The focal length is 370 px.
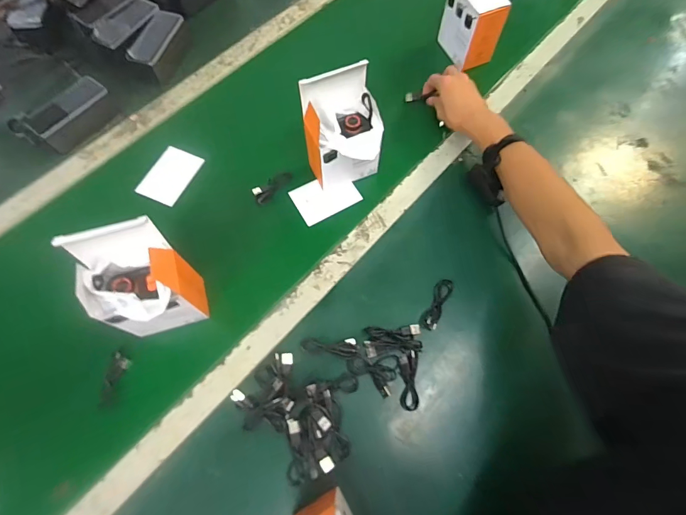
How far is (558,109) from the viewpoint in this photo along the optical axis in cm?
67.9

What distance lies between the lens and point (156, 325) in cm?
47.3

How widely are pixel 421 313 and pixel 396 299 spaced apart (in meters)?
0.039

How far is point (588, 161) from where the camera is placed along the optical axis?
2.006ft

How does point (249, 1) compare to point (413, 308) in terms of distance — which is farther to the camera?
point (249, 1)

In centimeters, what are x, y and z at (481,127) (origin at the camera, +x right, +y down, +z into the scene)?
(20.7, -19.4, 56.1)

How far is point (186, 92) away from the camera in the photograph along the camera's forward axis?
2.232ft

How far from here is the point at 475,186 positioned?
587 mm

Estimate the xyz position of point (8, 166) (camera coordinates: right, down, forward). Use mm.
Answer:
(-602, -165, 675)

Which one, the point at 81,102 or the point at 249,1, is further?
the point at 249,1

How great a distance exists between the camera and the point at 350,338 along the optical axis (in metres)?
0.503

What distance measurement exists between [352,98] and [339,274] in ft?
0.813

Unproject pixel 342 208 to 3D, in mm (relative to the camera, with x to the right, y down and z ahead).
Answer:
(-2, -79, 598)

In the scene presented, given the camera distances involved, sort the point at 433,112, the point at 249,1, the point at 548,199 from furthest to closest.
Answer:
the point at 249,1, the point at 433,112, the point at 548,199

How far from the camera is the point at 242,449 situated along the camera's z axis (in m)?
0.448

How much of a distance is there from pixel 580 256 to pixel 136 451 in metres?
0.552

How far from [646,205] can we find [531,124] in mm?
217

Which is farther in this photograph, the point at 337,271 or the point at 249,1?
the point at 249,1

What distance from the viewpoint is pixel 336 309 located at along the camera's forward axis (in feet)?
1.713

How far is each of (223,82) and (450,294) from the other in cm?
55.5

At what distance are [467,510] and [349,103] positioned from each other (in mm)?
531

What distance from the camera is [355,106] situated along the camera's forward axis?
54.0cm

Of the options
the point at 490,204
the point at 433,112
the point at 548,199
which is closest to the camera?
the point at 548,199
